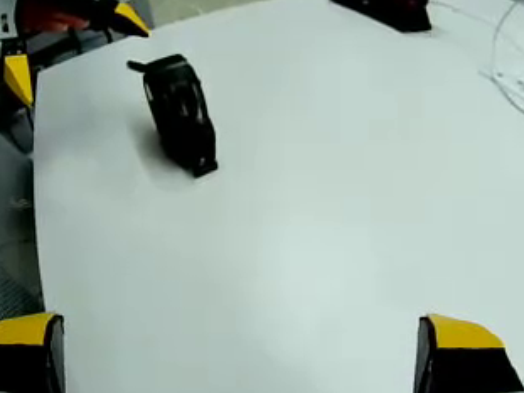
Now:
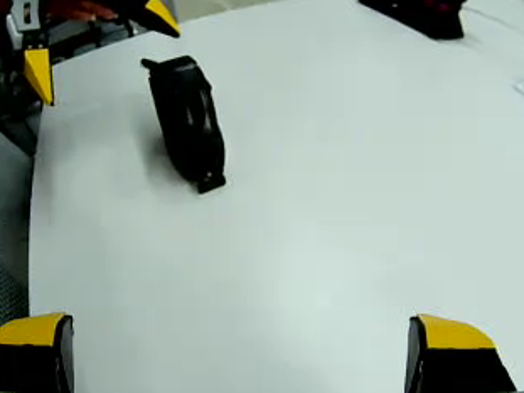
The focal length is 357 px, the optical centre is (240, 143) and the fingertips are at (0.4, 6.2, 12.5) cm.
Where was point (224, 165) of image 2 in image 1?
[215, 153]
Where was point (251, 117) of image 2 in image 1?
[237, 112]
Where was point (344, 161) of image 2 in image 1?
[325, 145]
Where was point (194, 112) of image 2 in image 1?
[188, 104]
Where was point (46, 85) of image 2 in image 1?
[27, 90]
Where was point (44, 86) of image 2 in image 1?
[26, 92]
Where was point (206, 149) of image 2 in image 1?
[198, 139]
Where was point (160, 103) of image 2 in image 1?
[154, 98]
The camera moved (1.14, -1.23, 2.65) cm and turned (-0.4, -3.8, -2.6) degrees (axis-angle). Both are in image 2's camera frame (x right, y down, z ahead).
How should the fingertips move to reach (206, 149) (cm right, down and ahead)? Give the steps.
In image 1: (198, 139)
Lens distortion: small
Corrected for the turn = (198, 139) rotated by (0.4, 3.8, 2.6) degrees = (222, 135)
Shift in x = 222 − 206 = 16 px
Pixels from centre = 222 − 240 = -18 px
Depth = (focal length × move right − pixels from centre × move ahead) ÷ shift = (357 × 1.14 − (-18) × 2.65) ÷ 16 = (406.98 − (-47.7)) ÷ 16 = 454.68 ÷ 16 = 28.4 cm
Right of the camera = (x − centre x) × depth ÷ focal length = (206 − 240) × 28.4 ÷ 357 = -2.7 cm
Down from the camera = (y − centre y) × depth ÷ focal length = (149 − 143) × 28.4 ÷ 357 = 0.5 cm
Offset = (right, down, depth) − fingertips = (-2.7, 0.5, 28.4) − (0.4, 6.2, 12.5) = (-3.1, -5.7, 15.9) cm
Would closing now pinch that exact spot? no
